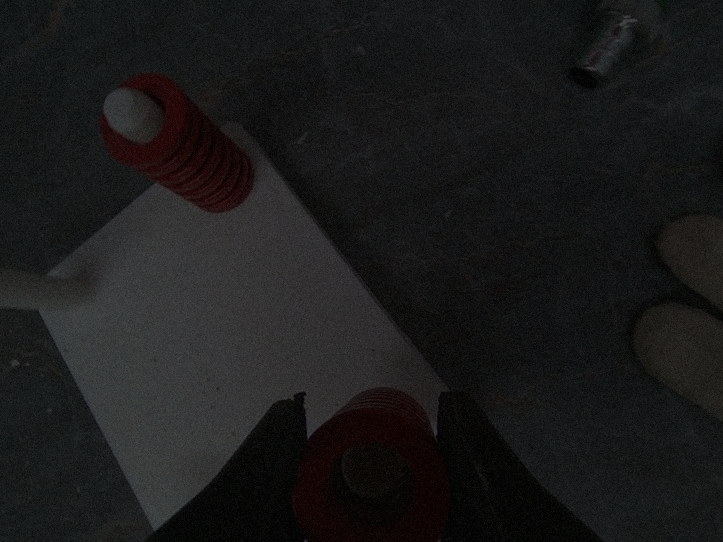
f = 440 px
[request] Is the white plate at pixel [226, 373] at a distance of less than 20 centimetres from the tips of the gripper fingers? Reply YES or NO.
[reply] YES.
